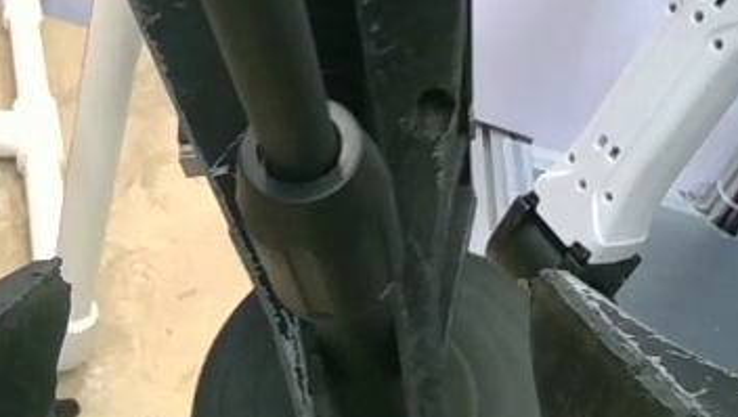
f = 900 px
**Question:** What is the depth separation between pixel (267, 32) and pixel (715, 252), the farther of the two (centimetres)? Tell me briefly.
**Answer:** The gap is 76.0 cm.

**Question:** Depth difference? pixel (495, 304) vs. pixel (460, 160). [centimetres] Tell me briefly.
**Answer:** By about 5.0 cm.

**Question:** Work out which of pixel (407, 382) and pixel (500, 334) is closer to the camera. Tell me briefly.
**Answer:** The nearer one is pixel (407, 382).

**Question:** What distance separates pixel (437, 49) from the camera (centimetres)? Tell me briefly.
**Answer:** Around 17.3 cm.

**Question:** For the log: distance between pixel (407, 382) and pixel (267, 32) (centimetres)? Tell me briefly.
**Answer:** I'd say 10.5 cm.

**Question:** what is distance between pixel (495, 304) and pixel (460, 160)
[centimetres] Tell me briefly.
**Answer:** About 6.3 cm apart.

